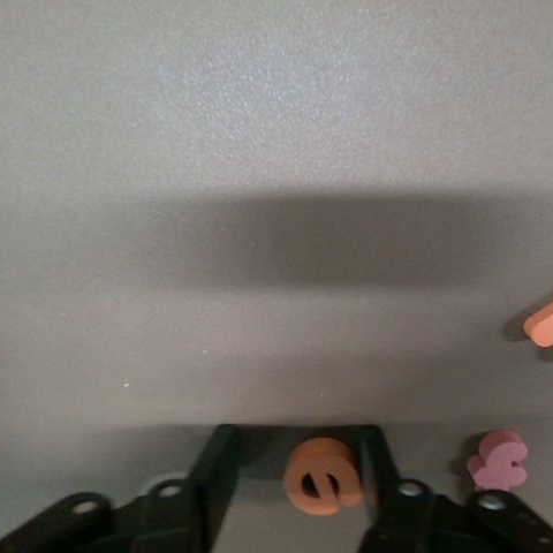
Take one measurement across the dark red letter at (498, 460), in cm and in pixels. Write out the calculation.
Real size: about 1.8 cm
Opposite edges: (468, 460), (524, 460)
Apparent size = 524 - 468 = 56 px
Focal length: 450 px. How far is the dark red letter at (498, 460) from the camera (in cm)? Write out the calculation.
Depth = focal length * real size / apparent size = 450 * 1.8 / 56 = 14.5 cm
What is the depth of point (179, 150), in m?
0.131
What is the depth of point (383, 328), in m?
0.143
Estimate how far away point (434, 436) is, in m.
0.152
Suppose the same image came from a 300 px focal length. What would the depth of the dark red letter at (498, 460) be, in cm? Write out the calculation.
Depth = focal length * real size / apparent size = 300 * 1.8 / 56 = 9.6 cm
